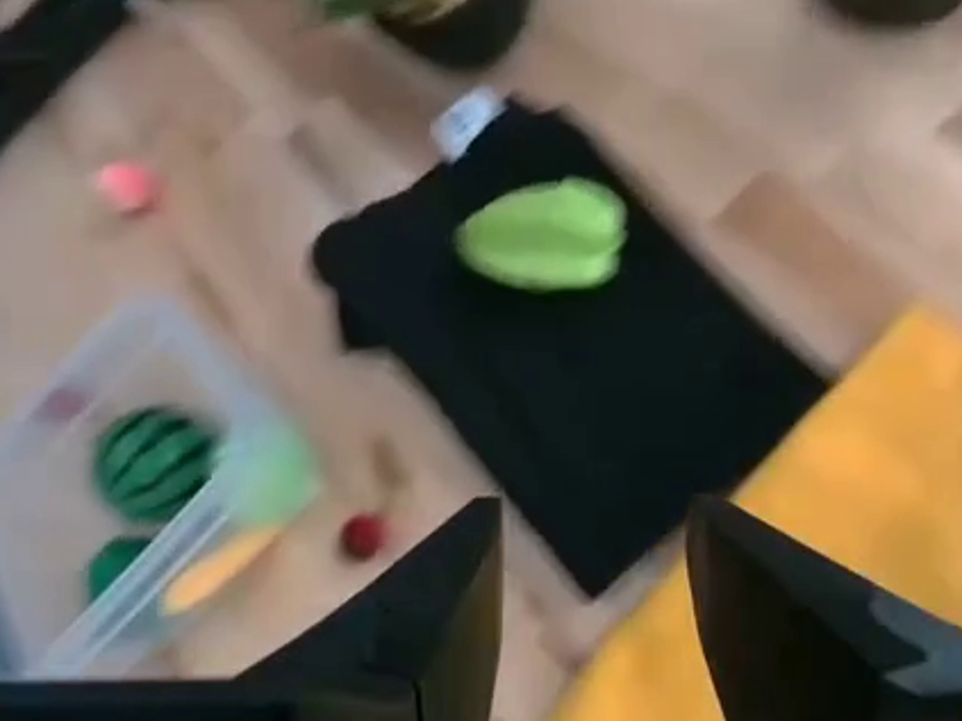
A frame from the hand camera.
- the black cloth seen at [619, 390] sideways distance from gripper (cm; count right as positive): 2.7
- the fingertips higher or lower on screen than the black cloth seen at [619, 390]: lower
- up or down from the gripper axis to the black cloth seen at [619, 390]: down
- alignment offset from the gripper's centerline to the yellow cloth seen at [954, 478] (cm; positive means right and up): [14.8, -7.1]
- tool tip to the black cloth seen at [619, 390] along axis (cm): 21.5
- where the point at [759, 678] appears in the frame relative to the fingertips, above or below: below
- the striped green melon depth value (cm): 35.7
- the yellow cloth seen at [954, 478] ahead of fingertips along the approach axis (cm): 15.5
